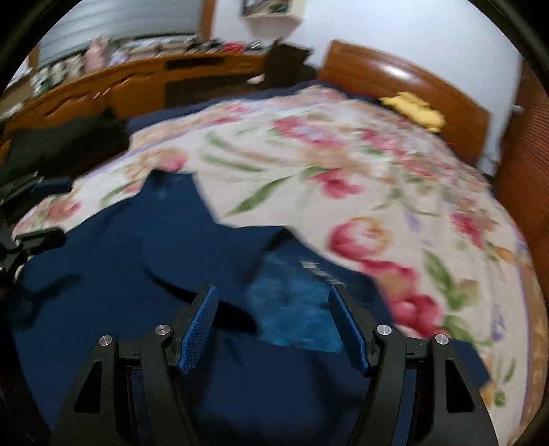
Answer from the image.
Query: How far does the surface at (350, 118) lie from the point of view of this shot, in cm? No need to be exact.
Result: 88 cm.
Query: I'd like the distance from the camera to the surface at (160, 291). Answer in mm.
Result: 144 mm.
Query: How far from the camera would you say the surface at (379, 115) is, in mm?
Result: 1060 mm.
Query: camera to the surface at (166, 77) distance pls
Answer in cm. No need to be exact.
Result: 84 cm.
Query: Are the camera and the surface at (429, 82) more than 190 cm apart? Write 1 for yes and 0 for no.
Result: 0
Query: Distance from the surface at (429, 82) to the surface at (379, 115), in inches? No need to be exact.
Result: 23 in.
